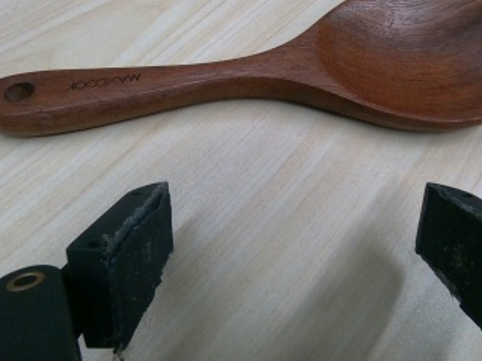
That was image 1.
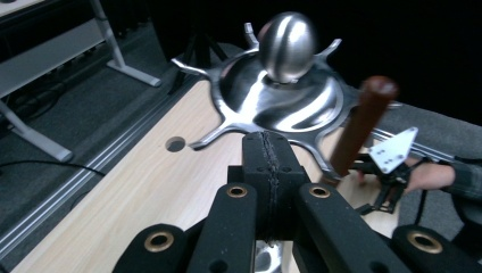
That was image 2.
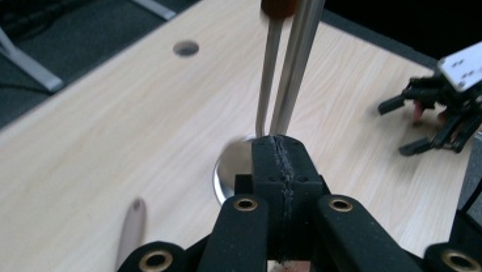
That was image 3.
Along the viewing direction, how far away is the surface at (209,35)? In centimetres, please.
The camera is 57.9 cm from the surface at (209,35).
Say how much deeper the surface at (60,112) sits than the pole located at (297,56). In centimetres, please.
Close to 23.8 cm.
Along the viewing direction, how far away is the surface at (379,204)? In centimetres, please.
That's 38.5 cm.
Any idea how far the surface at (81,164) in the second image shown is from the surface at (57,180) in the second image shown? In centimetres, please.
Around 13.1 cm, point to point.
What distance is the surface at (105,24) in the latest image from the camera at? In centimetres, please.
It's 166.5 cm away.
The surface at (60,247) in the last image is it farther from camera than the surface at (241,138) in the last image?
no
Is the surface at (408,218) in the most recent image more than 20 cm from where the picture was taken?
yes
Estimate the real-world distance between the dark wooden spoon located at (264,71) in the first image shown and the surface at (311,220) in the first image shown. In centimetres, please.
Roughly 5.8 cm.
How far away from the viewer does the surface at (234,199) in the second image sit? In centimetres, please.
I'd say 6.9 cm.
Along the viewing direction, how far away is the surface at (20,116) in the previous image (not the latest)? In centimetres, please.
Around 156.2 cm.
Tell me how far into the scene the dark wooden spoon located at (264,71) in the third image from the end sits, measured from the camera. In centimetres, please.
Depth: 12.3 cm.
